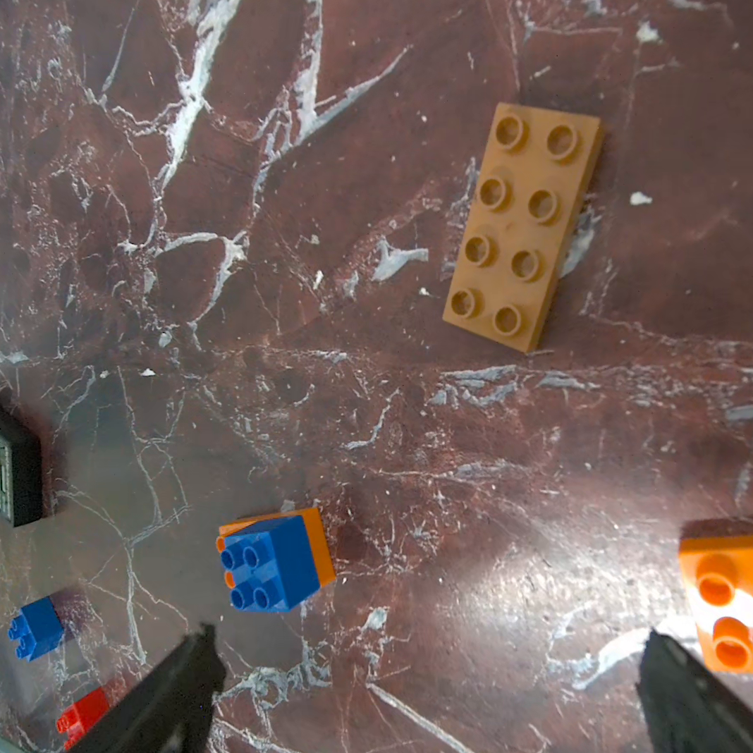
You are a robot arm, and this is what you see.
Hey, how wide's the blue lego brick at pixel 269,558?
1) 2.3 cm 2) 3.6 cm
2)
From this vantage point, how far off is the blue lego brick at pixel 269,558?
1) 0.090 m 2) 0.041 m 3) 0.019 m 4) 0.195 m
4)
